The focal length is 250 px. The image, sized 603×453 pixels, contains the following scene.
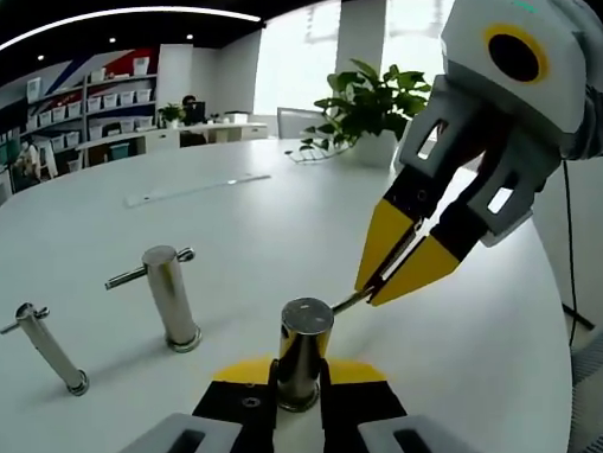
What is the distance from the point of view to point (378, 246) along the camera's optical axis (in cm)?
11.9

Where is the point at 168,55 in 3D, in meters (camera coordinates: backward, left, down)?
(-3.786, 2.679, -3.660)

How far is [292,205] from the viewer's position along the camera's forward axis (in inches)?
14.75

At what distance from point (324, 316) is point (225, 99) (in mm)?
5657

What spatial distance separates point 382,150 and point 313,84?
2951 millimetres

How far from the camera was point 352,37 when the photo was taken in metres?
2.319

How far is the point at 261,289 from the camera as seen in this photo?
19.6cm

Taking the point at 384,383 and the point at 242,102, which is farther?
the point at 242,102

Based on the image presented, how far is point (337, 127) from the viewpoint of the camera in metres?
0.709

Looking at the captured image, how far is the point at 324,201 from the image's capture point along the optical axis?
41.0cm

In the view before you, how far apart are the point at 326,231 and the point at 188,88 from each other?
5610mm

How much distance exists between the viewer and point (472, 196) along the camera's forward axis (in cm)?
10.1

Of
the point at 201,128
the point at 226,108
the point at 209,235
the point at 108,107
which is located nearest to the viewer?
the point at 209,235

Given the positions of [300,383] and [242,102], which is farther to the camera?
[242,102]

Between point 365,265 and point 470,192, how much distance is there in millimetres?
66

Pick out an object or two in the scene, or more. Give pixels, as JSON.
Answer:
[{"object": "cotter pin", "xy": [348, 302]}]

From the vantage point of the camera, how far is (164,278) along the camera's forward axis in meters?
0.109

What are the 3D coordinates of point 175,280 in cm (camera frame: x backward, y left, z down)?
(-11.4, 6.4, 2.6)
